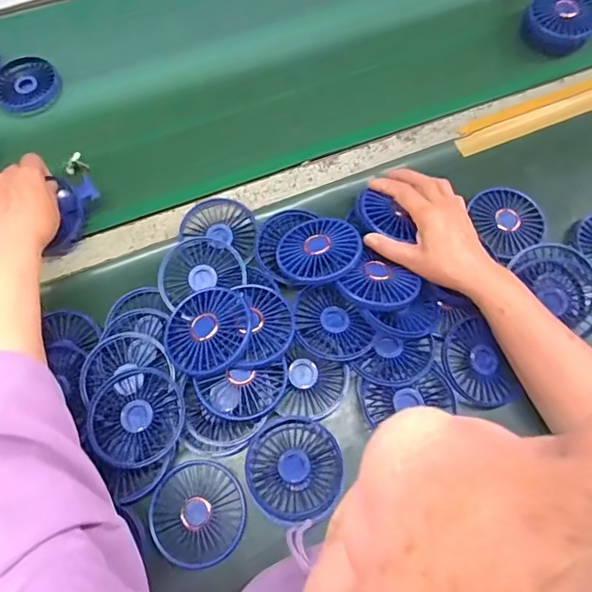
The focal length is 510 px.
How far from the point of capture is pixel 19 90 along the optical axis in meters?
0.631

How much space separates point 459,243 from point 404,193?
77 mm

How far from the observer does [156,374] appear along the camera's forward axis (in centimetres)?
49.5

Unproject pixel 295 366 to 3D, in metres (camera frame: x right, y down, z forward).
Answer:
(-0.001, 0.070, 0.519)

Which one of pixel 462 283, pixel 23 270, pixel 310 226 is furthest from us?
pixel 310 226

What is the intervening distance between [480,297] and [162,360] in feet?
1.022

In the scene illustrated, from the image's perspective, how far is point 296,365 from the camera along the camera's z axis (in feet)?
1.701

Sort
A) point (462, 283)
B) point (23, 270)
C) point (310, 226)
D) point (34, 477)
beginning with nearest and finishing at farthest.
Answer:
point (34, 477)
point (23, 270)
point (462, 283)
point (310, 226)

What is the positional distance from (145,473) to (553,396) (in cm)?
38.3

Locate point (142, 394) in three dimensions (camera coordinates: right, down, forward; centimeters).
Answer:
(-14.7, 9.3, 48.8)

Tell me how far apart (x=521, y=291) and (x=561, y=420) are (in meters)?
0.120

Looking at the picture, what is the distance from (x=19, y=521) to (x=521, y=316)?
0.423 m

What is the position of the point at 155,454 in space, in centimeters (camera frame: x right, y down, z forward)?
(-12.8, 14.4, 47.0)

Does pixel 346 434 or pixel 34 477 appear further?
pixel 346 434

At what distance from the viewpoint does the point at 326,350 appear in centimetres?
51.5

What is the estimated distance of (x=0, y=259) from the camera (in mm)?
433

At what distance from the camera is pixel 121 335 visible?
50.8 cm

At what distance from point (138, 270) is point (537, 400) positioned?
42.8 cm

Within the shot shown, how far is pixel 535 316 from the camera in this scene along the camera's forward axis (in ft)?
1.572

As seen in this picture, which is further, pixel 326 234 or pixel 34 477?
pixel 326 234

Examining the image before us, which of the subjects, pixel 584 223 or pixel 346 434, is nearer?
pixel 346 434

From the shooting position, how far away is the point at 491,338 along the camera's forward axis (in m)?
0.524

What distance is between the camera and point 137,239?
571 millimetres
